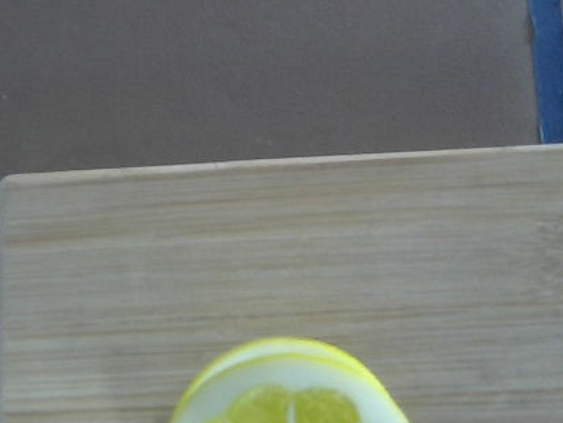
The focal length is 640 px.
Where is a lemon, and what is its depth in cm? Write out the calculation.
Position in the image: (279, 396)
Opposite edges: (182, 396), (389, 396)
Size in the image = 389 - 182 = 207 px
True size ≈ 4.6 cm
Distance from the camera = focal length × true size / size in the image = 640 × 4.6 / 207 = 14.2 cm
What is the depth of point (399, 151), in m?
0.197
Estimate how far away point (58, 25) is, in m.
0.207
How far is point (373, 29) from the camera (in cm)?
20.2
